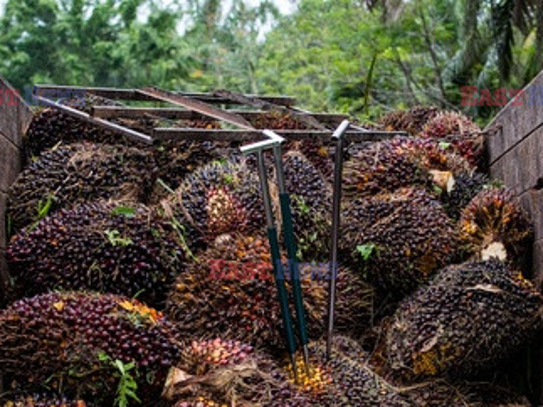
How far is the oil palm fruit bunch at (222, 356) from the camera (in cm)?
343.6
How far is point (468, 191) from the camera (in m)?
4.449
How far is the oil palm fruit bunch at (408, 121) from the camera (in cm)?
514.5
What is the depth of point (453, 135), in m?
4.895
